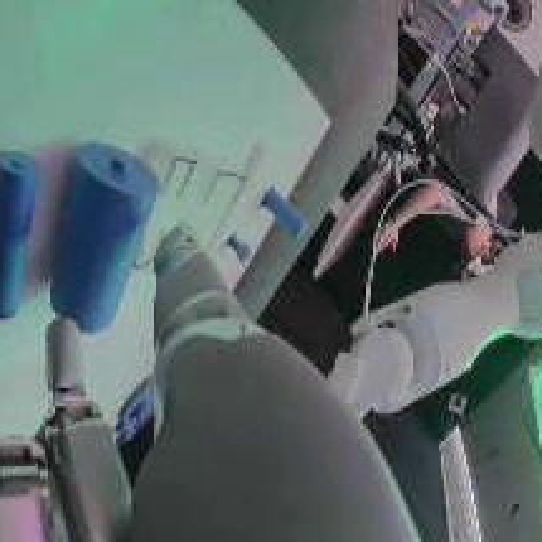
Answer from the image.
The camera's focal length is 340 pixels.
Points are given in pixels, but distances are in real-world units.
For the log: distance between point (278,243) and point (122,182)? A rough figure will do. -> 41cm.
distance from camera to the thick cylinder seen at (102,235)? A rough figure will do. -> 11cm.
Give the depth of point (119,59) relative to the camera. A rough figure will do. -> 11cm.
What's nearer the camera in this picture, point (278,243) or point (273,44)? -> Point (273,44).
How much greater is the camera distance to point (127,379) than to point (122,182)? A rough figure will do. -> 17cm.
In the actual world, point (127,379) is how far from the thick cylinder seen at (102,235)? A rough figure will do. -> 21cm.
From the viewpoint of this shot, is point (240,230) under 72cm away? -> Yes.
